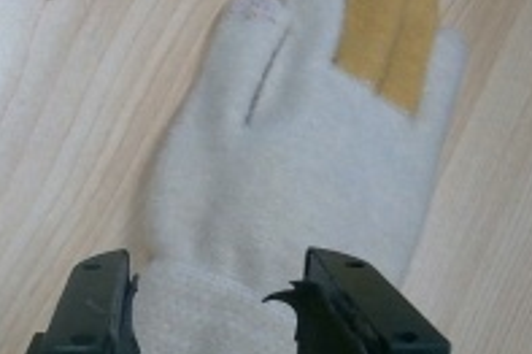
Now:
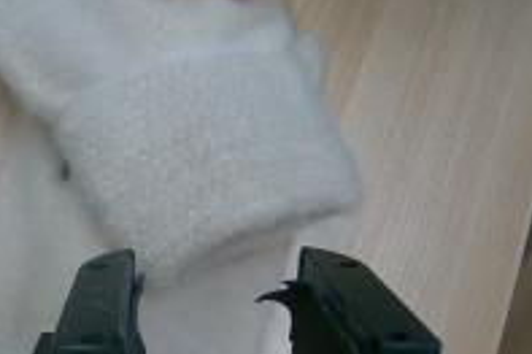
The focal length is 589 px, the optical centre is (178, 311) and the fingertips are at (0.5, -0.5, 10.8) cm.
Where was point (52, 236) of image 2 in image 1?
[237, 171]
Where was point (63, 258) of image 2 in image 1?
[247, 190]
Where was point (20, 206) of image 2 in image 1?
[203, 146]
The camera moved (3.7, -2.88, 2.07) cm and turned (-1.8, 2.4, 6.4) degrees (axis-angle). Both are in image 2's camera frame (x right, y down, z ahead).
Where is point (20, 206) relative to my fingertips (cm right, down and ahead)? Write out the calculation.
Same point in image 1: (203, 146)
Lens distortion: small
Corrected for the turn = (203, 146) rotated by (1.8, -2.4, -6.4) degrees = (159, 126)
Parallax in x = 159 - 20 = 139 px
Pixels from centre = 159 - 178 = -19 px
Depth = (focal length * move right - pixels from centre * move ahead) / parallax = (589 * 3.7 - (-19) * 2.07) / 139 = (2179.3 - (-39.33)) / 139 = 2218.63 / 139 = 16.0 cm
Right of the camera = (x - centre x) * depth / focal length = (20 - 178) * 16.0 / 589 = -4.3 cm
Down from the camera = (y - centre y) * depth / focal length = (206 - 311) * 16.0 / 589 = -2.9 cm
From the fingertips = (right, down, depth) - fingertips = (-4.3, -2.9, 16.0) - (0.5, -0.5, 10.8) = (-4.8, -2.4, 5.2) cm
Between the fingers? no
